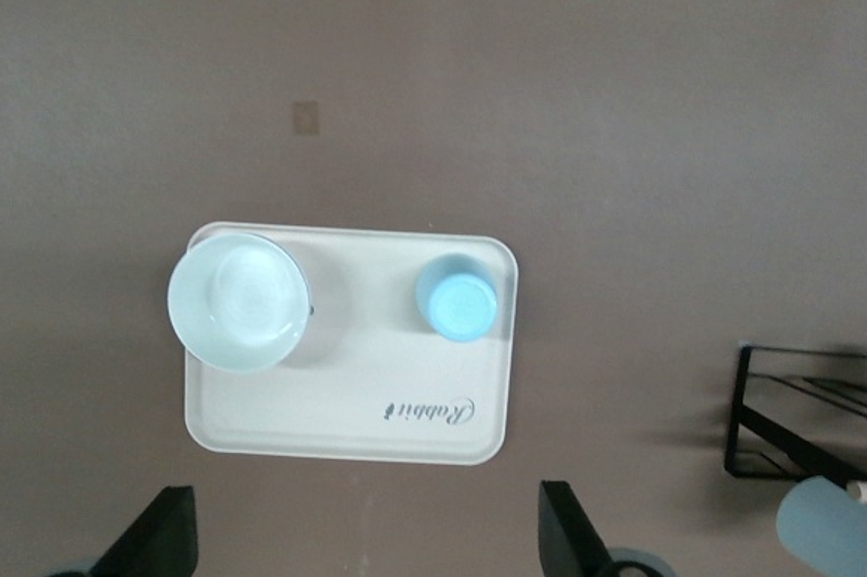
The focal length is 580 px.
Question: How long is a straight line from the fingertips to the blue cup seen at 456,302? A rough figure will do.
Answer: Looks like 0.30 meters.

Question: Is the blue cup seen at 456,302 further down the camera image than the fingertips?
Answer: No.

